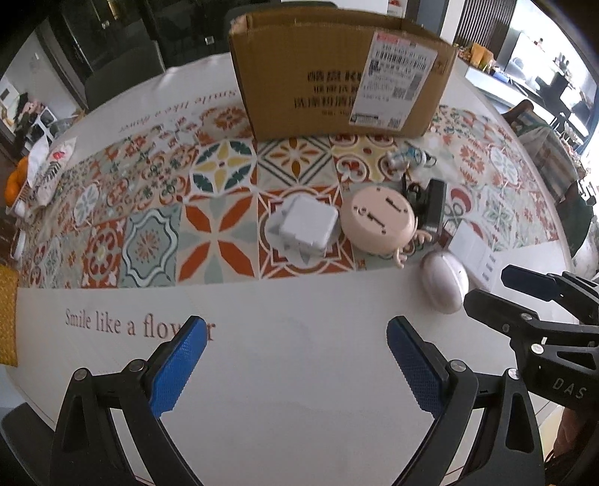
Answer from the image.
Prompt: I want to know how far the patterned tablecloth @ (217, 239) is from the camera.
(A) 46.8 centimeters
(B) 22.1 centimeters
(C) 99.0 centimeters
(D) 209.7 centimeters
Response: B

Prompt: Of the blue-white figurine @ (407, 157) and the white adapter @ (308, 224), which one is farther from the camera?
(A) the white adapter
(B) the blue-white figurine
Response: B

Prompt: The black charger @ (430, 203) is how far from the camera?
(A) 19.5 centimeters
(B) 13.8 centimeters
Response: A

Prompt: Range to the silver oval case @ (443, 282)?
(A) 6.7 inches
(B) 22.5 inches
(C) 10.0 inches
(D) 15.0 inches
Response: A

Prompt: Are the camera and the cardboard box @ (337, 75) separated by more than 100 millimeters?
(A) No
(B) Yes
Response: B

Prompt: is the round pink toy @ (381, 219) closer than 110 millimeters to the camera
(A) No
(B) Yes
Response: A

